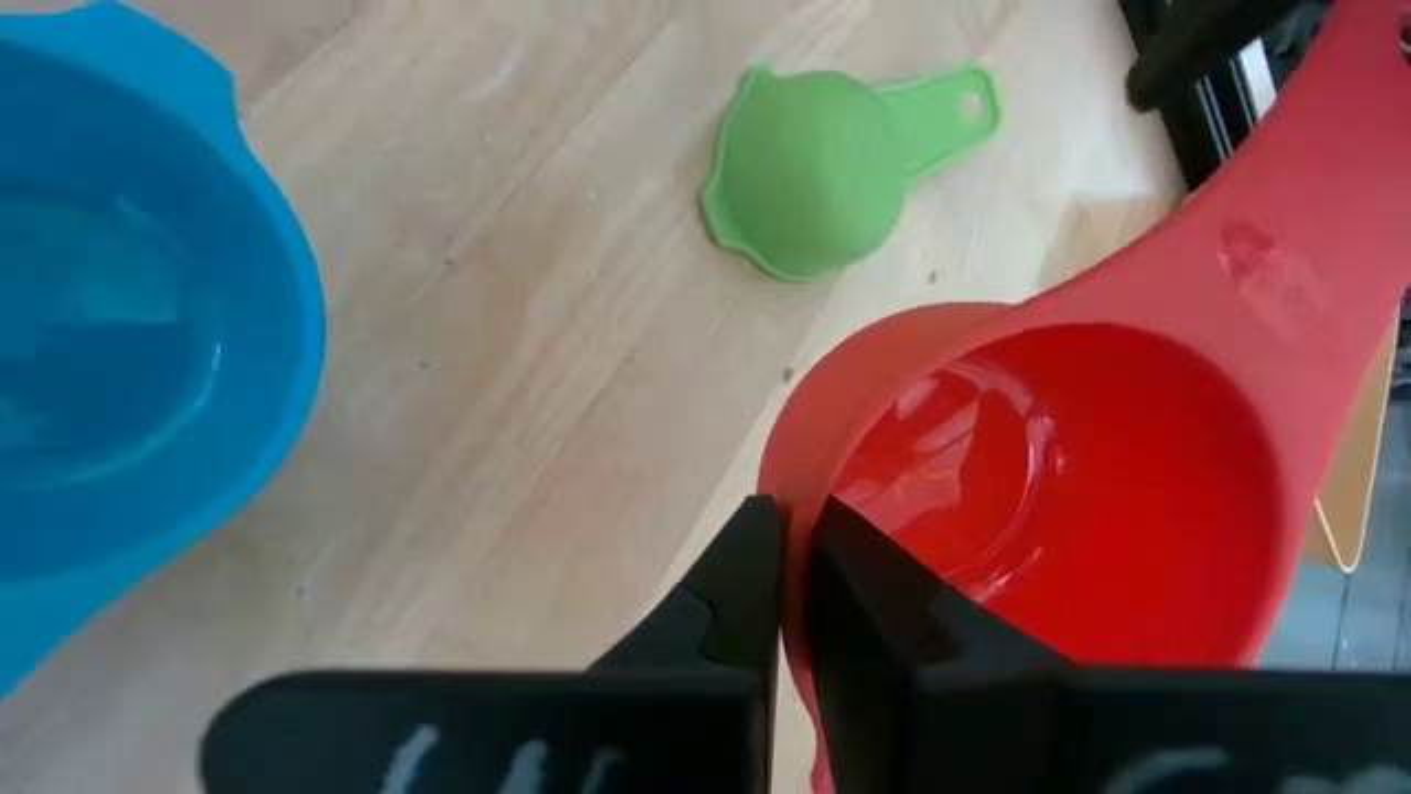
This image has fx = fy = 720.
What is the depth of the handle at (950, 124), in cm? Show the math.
Actual span ≈ 2.8 cm
Edges: (932, 76), (960, 152)
Span in the image = √((960 - 932)² + (152 - 76)²) = 81 px
Distance from the camera = focal length · actual span / span in the image = 720 · 2.8 / 81 = 24.9 cm
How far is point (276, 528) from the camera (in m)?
0.136
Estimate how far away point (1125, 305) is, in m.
0.091
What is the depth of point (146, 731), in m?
0.124
